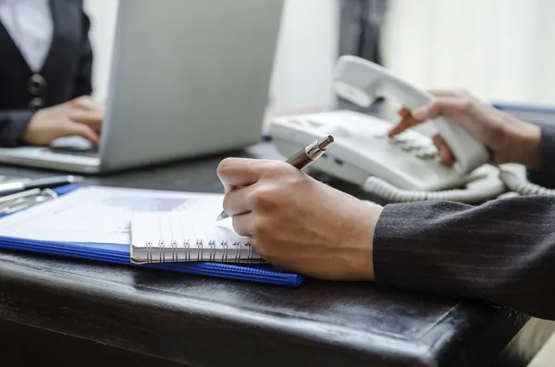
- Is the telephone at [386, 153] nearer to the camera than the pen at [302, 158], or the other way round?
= pen
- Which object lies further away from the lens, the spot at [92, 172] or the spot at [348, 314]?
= spot at [92, 172]
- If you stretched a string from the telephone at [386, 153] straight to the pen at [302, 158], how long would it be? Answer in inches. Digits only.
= 10.2
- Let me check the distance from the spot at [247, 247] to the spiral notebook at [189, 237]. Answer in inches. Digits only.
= 1.7
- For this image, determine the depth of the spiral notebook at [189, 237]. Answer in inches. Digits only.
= 28.2
